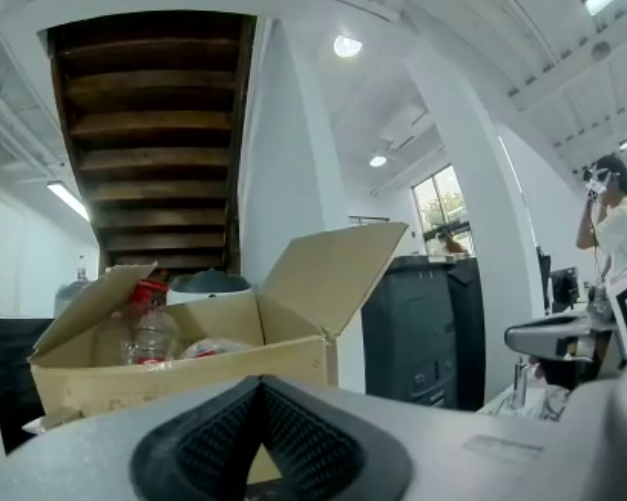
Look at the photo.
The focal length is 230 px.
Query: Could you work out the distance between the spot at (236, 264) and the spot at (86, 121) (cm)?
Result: 179.7
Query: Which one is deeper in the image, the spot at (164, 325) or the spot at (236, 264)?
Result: spot at (236, 264)
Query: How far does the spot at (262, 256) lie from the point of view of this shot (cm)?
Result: 143.2
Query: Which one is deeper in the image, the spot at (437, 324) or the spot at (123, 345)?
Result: spot at (437, 324)
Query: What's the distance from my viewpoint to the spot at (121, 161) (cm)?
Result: 124.0
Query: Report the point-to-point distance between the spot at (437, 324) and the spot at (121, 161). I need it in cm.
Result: 212.5
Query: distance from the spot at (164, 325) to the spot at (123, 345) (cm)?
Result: 15.8
